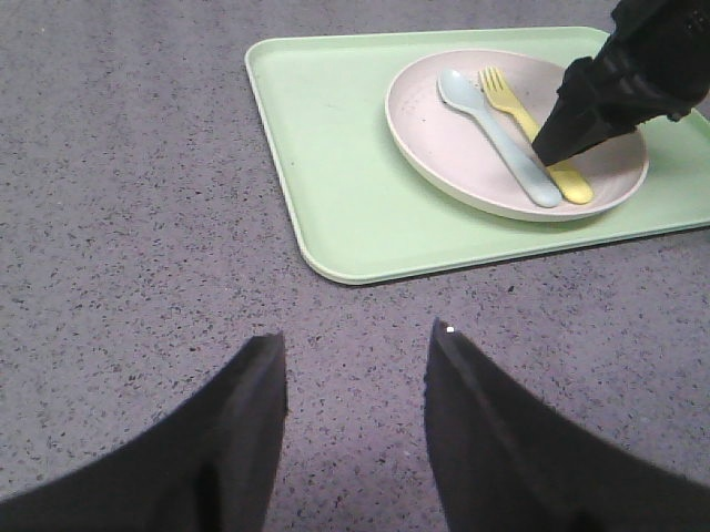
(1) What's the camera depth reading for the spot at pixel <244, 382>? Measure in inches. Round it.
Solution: 4 in
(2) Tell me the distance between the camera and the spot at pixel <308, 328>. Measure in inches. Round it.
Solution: 12 in
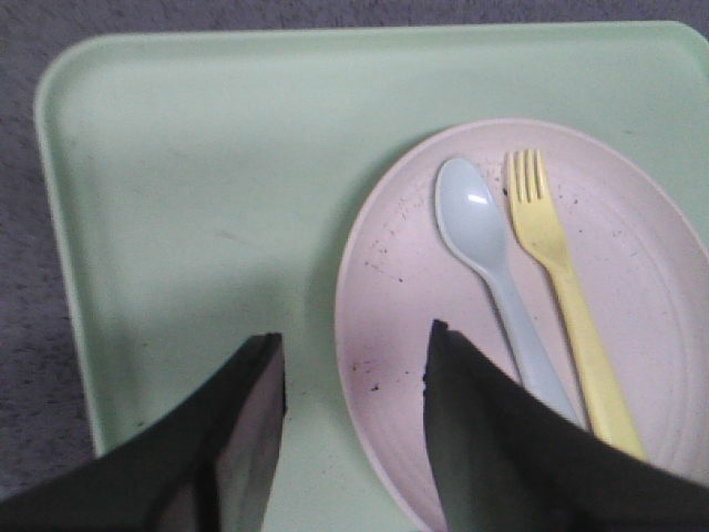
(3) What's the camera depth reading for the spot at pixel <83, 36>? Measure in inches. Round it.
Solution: 9 in
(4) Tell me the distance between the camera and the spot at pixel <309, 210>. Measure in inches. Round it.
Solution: 10 in
